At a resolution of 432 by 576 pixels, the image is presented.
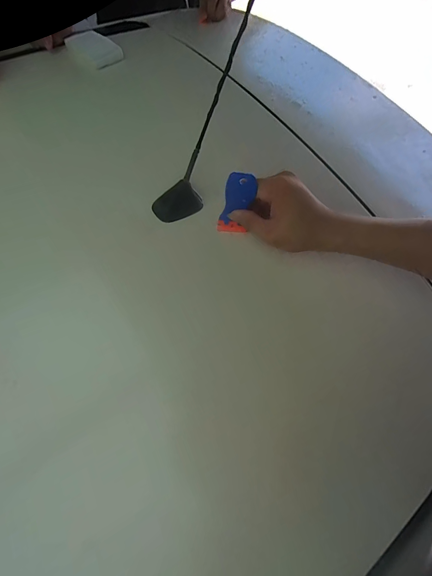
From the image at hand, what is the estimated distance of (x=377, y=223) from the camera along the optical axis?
32.0 cm

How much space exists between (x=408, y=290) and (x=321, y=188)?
196 mm

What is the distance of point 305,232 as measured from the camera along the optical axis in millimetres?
342

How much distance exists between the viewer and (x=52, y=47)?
0.545 meters

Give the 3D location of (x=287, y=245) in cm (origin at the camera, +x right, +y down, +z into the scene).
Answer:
(8.5, -5.1, 35.4)

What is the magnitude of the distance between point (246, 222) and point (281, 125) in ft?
0.799

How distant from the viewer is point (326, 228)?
0.335 meters

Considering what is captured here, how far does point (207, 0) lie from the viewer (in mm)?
619

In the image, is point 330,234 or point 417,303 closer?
point 330,234

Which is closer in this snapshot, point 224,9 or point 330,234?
point 330,234

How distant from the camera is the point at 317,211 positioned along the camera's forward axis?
33.6 cm

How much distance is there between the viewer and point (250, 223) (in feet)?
1.199

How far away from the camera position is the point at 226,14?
2.162ft

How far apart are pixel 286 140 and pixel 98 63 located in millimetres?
362

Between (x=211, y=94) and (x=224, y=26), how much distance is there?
10.30 inches

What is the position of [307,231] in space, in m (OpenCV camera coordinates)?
(0.105, -0.065, 0.341)

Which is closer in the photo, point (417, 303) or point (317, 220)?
point (317, 220)

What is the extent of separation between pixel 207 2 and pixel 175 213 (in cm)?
53.9

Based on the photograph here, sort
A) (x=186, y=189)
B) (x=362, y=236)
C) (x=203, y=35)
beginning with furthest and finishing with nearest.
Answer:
(x=203, y=35)
(x=186, y=189)
(x=362, y=236)

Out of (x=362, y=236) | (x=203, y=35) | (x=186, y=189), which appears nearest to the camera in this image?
(x=362, y=236)

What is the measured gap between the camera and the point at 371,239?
32.7 centimetres

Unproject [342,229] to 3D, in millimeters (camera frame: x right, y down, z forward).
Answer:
(141, -66, 332)

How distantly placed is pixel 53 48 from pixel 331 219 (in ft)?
1.981
